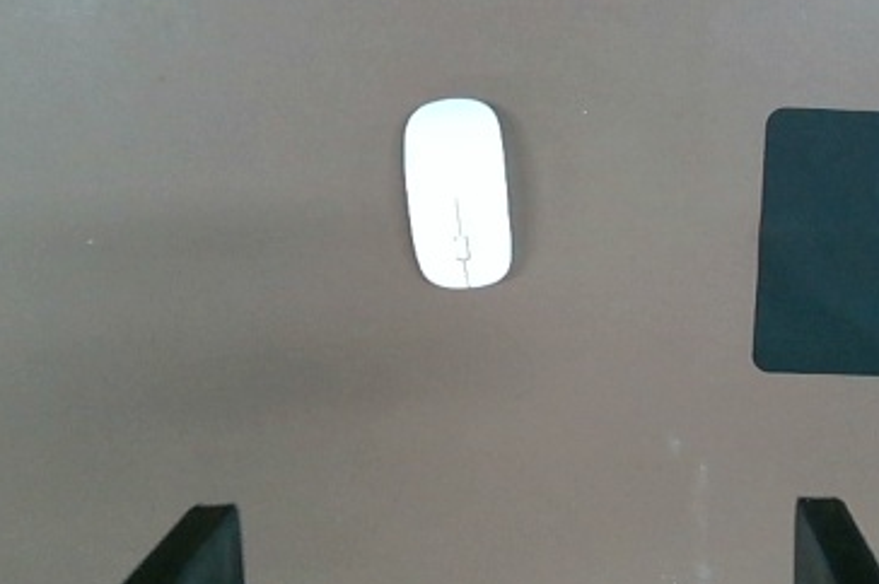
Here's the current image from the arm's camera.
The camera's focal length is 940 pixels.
what length is the mouse
Options: 8.5 inches | 4.4 inches
4.4 inches
how wide the mouse is?
Options: 2.3 inches | 0.8 inches | 1.6 inches | 1.1 inches
2.3 inches
